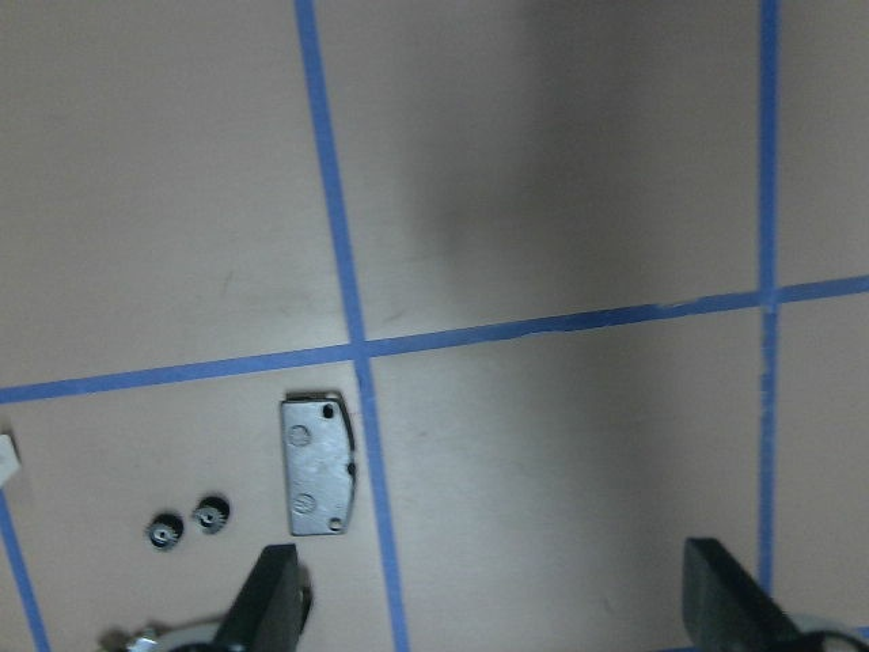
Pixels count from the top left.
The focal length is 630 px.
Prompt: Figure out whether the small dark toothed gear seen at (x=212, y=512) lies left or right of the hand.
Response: left

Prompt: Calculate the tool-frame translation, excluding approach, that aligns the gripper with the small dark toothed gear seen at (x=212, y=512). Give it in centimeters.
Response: left: 15.7, down: 8.6

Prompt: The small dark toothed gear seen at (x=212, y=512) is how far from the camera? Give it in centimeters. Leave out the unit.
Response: 39.9

